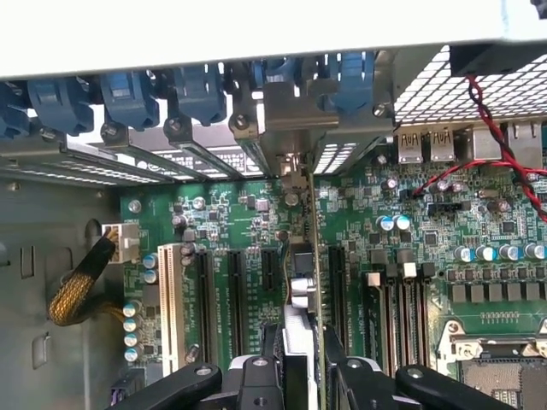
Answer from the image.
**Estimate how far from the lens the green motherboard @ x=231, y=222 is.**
0.212 metres.

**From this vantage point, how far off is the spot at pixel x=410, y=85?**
0.122 metres.

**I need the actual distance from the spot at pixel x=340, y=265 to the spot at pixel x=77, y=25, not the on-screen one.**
0.171 metres.

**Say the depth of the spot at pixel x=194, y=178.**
0.200 metres.

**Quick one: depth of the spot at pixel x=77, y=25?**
0.061 metres.

